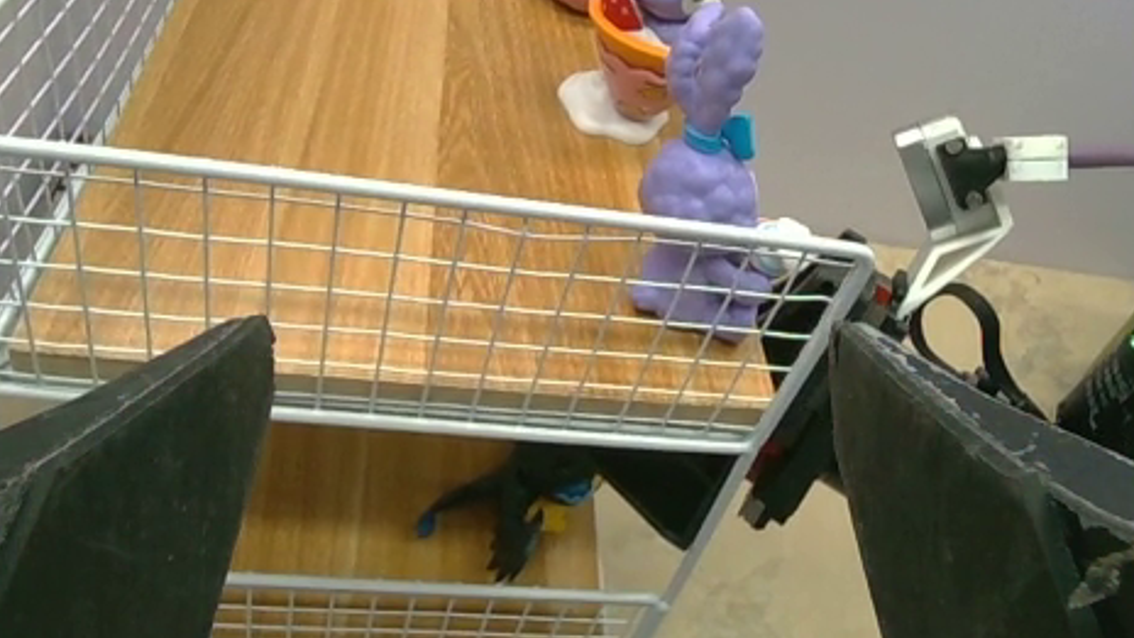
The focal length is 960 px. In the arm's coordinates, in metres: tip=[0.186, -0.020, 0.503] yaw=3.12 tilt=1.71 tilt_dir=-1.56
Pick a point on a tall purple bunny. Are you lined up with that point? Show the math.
Tall purple bunny: pixel (690, 191)
Spot straight below the gripper: (464, 592)
Gap right in the image ≈ 0.041 m
Gap up in the image ≈ 0.086 m
Image right, in the arm's axes = (cos(yaw), sin(yaw)) = (cos(3.12), sin(3.12)) = (-1.000, 0.022)
Image up, in the arm's axes = (-sin(yaw), cos(yaw)) = (-0.022, -1.000)
Move = gap right × image right + gap up × image up = 0.041 × (-1.000, 0.022) + 0.086 × (-0.022, -1.000) = (-0.043, -0.085) m
Target = tip + move = (0.186, -0.020) + (-0.043, -0.085) = (0.143, -0.105) m
Length of the move = √((-0.043)² + (-0.085)²) = 0.095 m
Lined up (within 0.02 m)? 0.095 ≥ 0.02, so no
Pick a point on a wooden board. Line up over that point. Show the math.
Wooden board: pixel (365, 30)
Spot straight below the gripper: (464, 592)
Gap right in the image ≈ -0.056 m
Gap up in the image ≈ 0.203 m
Image right, in the arm's axes = (cos(yaw), sin(yaw)) = (cos(3.12), sin(3.12)) = (-1.000, 0.022)
Image up, in the arm's axes = (-sin(yaw), cos(yaw)) = (-0.022, -1.000)
Move = gap right × image right + gap up × image up = -0.056 × (-1.000, 0.022) + 0.203 × (-0.022, -1.000) = (0.052, -0.204) m
Target = tip + move = (0.186, -0.020) + (0.052, -0.204) = (0.238, -0.224) m
Length of the move = √(0.052² + (-0.204)²) = 0.211 m
Lined up before moving (within 0.02 m)? 0.211 ≥ 0.02, so no
